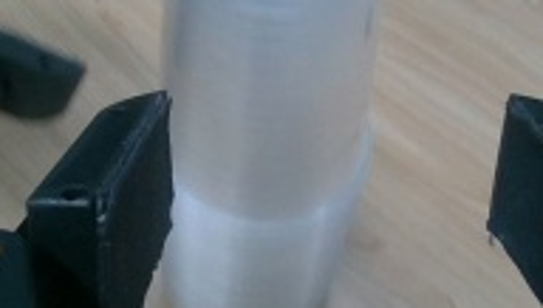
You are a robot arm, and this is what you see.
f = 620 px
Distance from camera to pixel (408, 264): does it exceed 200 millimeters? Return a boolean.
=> true
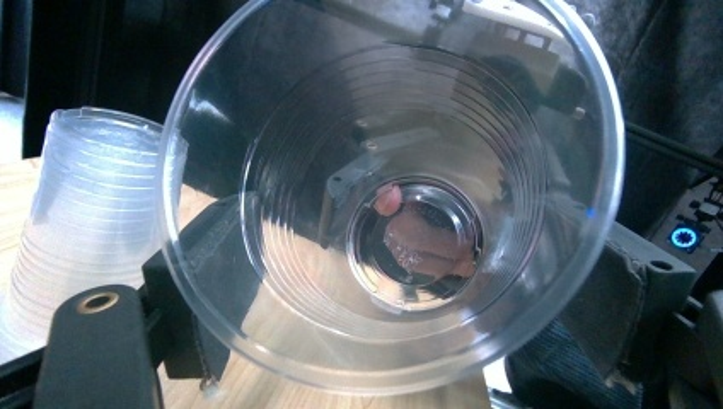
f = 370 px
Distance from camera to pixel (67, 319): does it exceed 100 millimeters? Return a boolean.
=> false
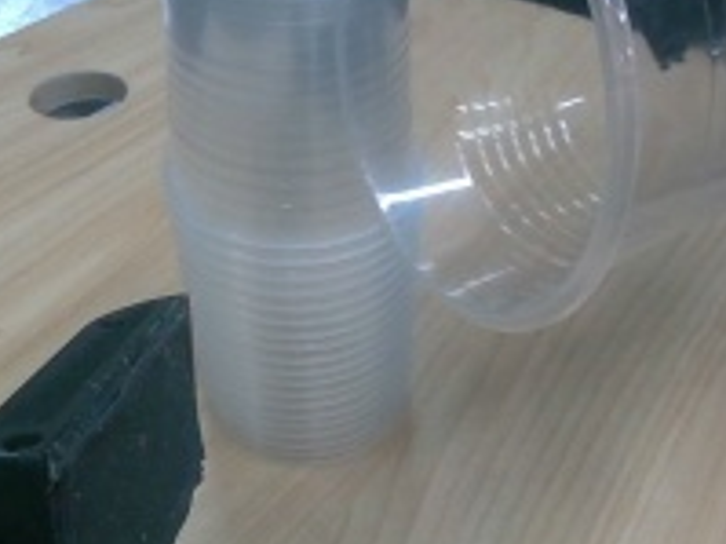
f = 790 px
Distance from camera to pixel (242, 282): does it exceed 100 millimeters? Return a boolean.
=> true
